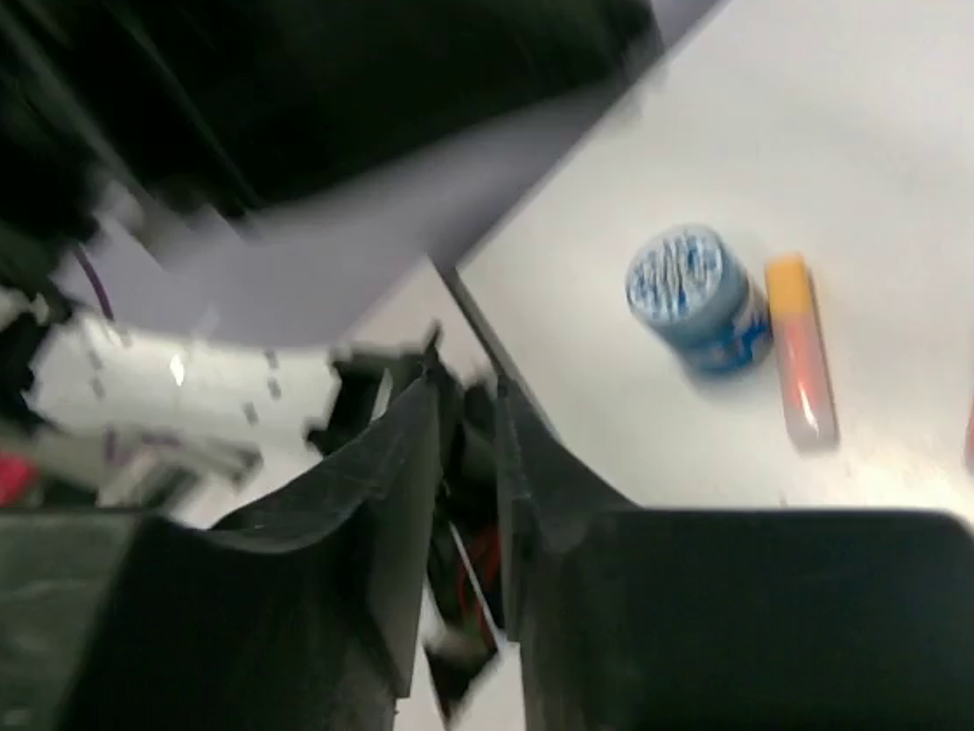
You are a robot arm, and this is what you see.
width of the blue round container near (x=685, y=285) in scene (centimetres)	6
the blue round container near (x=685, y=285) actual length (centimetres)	9
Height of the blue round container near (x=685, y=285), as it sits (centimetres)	7
